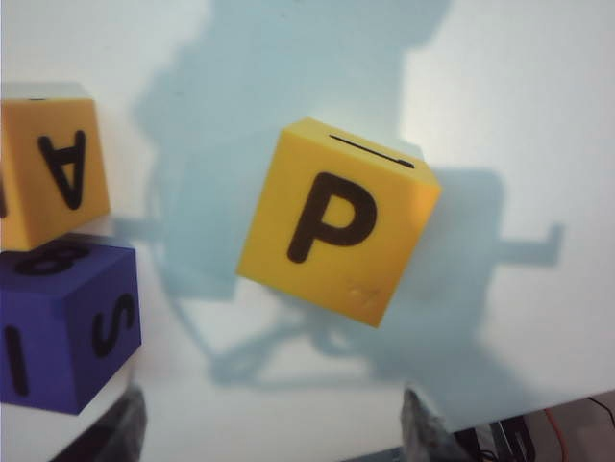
To bring the tool in line with the yellow block at pixel (347, 204), nudge it right.
Seen from the wrist camera, the yellow block at pixel (347, 204) sits off the gripper axis vertically, at 0.7 inches up.
